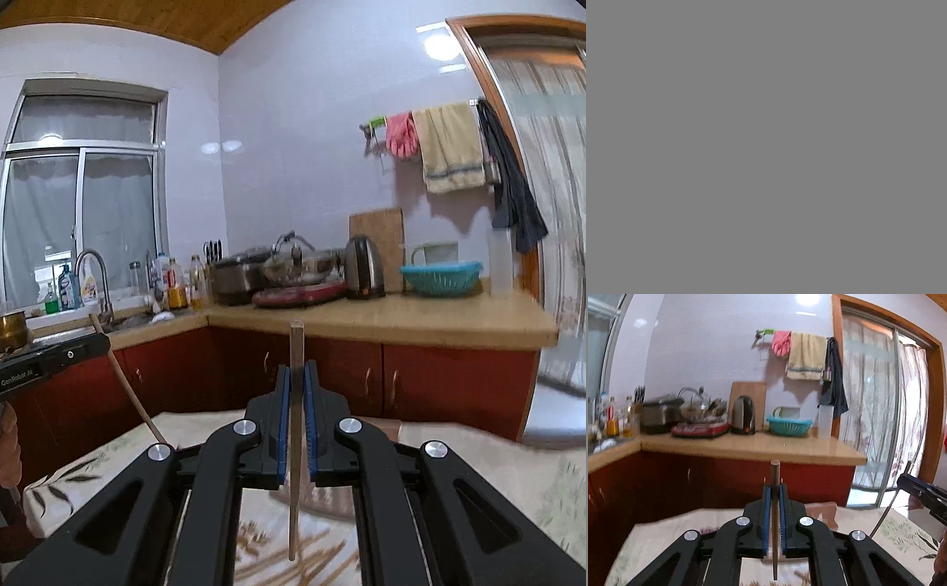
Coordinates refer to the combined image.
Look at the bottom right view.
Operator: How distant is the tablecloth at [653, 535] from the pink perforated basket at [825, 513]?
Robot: 50.4 centimetres.
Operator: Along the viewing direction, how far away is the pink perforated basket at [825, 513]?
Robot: 37.2 centimetres.
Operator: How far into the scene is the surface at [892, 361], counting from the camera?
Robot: 119.9 centimetres.
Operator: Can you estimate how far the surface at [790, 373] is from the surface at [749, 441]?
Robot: 57.8 centimetres.
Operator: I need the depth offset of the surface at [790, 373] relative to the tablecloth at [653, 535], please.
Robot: 73.0 centimetres.
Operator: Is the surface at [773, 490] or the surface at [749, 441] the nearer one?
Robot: The surface at [773, 490].
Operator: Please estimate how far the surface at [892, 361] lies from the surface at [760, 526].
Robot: 189.3 centimetres.
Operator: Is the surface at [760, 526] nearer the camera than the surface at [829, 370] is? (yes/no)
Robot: Yes.
